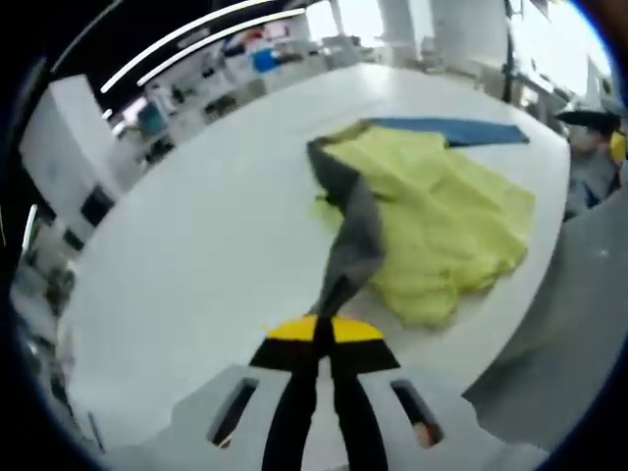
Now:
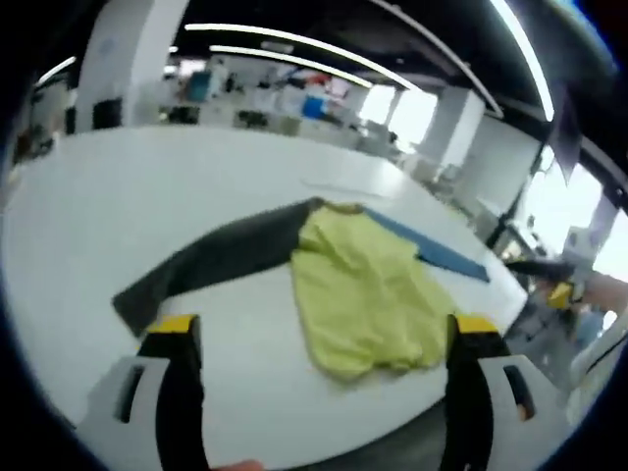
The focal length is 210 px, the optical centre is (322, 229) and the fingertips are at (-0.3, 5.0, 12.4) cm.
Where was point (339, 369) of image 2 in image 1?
[426, 315]
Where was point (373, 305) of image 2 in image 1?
[429, 226]
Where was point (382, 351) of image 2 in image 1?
[461, 275]
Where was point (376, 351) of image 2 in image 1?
[454, 278]
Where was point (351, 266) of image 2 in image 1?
[385, 194]
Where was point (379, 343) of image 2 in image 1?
[455, 268]
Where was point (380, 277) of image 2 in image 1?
[421, 190]
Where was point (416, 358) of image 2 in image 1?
[497, 266]
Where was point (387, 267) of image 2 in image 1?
[425, 174]
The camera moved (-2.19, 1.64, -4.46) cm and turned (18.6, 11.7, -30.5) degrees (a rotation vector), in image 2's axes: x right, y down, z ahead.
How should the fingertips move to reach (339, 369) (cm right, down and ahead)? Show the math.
In image 1: (426, 315)
Lens distortion: too large to triangulate
Depth ≈ 19.6 cm
Right of the camera ≈ 1.9 cm
Down from the camera ≈ 15.7 cm
From the fingertips = (right, down, depth) - fingertips = (1.9, 15.7, 19.6) - (-0.3, 5.0, 12.4) = (2.2, 10.7, 7.2) cm
Would the fingertips close on that exact spot? no
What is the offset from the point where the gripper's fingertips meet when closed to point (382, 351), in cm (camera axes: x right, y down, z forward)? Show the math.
In image 1: (461, 275)
Lens distortion: large, but it mostly cancels out here
With the camera's turn undone = (461, 275) rotated by (-18.6, -11.7, 30.5) degrees = (364, 406)
Parallax in y = 406 - 351 = 55 px
Pixels from centre = 406 - 229 = 177 px
Depth = (focal length * move down - pixels from centre * move ahead) / parallax = (210 * 1.64 - 177 * (-4.46)) / 55 = (344.4 - (-789.42)) / 55 = 1133.82 / 55 = 20.6 cm
Right of the camera ≈ 6.9 cm
Down from the camera ≈ 14.3 cm
From the fingertips = (right, down, depth) - fingertips = (6.9, 14.3, 20.6) - (-0.3, 5.0, 12.4) = (7.2, 9.3, 8.2) cm
Would the fingertips close on that exact spot? no
